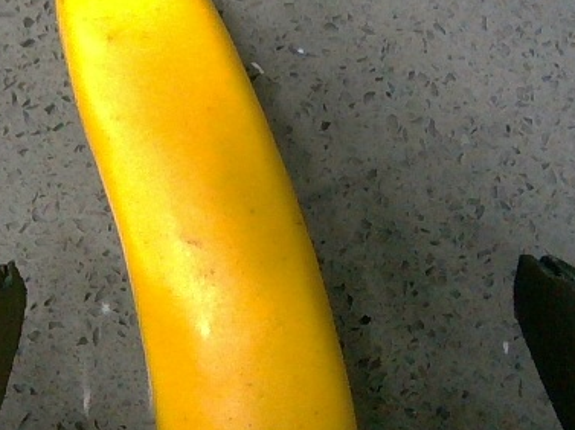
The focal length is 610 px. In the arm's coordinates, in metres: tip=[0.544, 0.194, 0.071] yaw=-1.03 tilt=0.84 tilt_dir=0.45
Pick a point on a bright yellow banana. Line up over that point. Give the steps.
Bright yellow banana: at (253, 406)
Spot straight below the gripper: (249, 274)
Gap right in the picture ≈ 0.001 m
Gap up in the picture ≈ -0.020 m
Picture right, in the arm's axes = (cos(yaw), sin(yaw)) = (cos(-1.03), sin(-1.03)) = (0.515, -0.857)
Picture up, in the arm's axes = (-sin(yaw), cos(yaw)) = (0.857, 0.515)
Move = gap right * picture right + gap up * picture up = 0.001 * (0.515, -0.857) + (-0.020) * (0.857, 0.515) = (-0.017, -0.011) m
New position = tip + move = (0.544, 0.194) + (-0.017, -0.011) = (0.527, 0.183) m
Length of the move = sqrt((-0.017)^2 + (-0.011)^2) = 0.02025 m
Lined up before the move (within 0.02 m)? 0.02025 >= 0.02, so no
